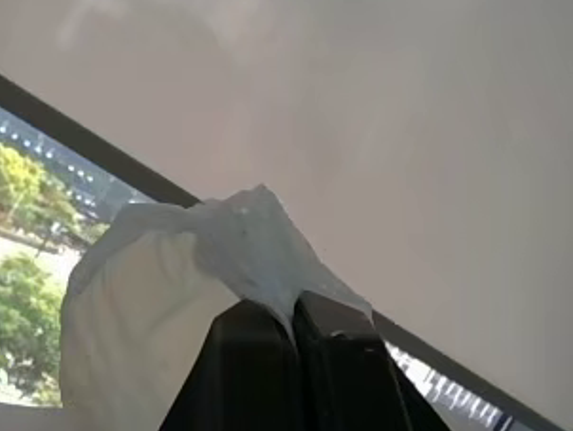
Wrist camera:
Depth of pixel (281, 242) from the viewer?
~11.6 centimeters

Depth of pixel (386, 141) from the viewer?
~107.7 centimeters

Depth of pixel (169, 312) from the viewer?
~12.8 centimeters

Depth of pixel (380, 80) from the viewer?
~104.8 centimeters

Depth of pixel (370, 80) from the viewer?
~104.1 centimeters

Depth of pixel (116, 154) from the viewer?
~89.9 centimeters

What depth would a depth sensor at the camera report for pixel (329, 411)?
~6.9 centimeters

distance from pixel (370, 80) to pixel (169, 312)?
~94.3 centimeters

